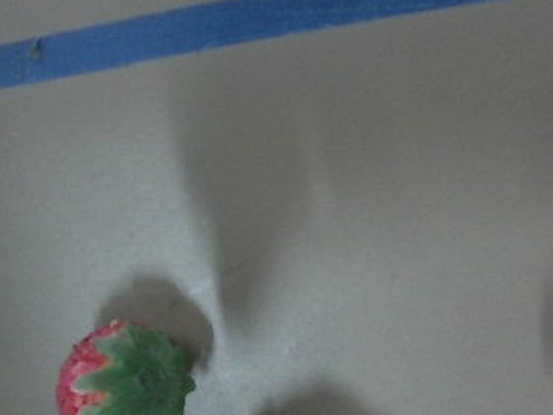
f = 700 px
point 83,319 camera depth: 18 cm
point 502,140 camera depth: 16 cm
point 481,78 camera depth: 16 cm
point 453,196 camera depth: 16 cm
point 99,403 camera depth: 16 cm
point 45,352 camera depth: 19 cm
